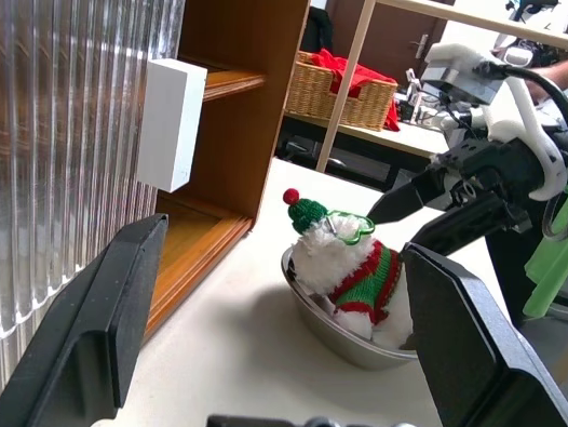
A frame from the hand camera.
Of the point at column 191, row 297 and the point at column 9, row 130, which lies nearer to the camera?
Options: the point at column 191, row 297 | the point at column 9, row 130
the point at column 9, row 130
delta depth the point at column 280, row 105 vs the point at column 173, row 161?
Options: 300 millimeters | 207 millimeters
207 millimeters
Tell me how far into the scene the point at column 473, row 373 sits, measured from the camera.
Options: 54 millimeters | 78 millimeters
78 millimeters
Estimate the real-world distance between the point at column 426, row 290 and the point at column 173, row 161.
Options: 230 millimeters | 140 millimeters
140 millimeters
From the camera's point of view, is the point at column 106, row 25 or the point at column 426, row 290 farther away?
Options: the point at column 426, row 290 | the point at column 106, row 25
the point at column 106, row 25
